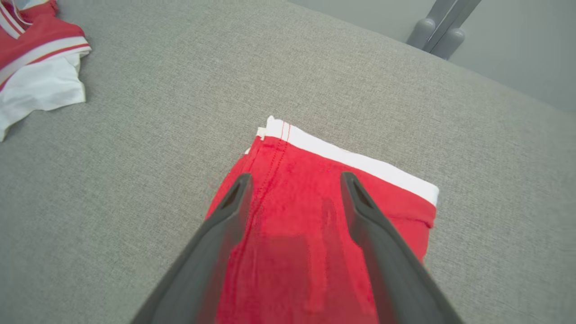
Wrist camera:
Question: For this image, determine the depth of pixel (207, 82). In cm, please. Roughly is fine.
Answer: Approx. 24 centimeters

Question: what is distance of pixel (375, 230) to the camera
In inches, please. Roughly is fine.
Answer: Approx. 3 inches

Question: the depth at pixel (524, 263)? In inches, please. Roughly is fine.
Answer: Approx. 7 inches

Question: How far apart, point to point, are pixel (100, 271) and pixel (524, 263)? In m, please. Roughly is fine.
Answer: Approx. 0.37 meters

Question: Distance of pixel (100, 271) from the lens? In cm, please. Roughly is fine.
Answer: Approx. 18 centimeters

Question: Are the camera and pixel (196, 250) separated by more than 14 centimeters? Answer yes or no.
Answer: No

